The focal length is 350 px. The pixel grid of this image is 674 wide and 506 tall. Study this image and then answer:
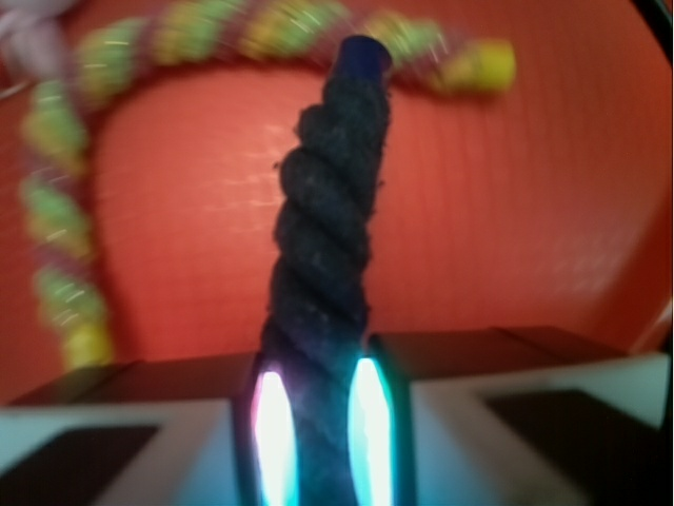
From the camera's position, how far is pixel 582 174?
0.120 m

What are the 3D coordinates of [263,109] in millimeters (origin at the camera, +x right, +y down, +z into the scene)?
(-20, -52, 120)

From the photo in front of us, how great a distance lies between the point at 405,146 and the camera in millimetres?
120

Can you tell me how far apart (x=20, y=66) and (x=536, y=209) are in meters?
0.195

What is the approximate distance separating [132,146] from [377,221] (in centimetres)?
9.2

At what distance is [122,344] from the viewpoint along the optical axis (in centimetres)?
12.5

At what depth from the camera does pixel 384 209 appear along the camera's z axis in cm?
12.2

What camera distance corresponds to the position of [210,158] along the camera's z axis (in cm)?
12.1

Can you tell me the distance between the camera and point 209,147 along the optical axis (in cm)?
12.1

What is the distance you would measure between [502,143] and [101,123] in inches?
5.66

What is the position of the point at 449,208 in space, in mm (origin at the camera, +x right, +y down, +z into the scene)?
(45, -18, 122)

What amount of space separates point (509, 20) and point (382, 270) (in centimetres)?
10.2

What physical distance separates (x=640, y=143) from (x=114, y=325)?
21.0 cm

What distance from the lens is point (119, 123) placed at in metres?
0.121

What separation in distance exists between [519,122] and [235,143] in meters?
0.101

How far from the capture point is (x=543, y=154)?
12.0 centimetres

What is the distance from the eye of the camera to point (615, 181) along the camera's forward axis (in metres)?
0.120

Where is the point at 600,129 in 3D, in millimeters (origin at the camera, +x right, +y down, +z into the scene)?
(104, -48, 120)
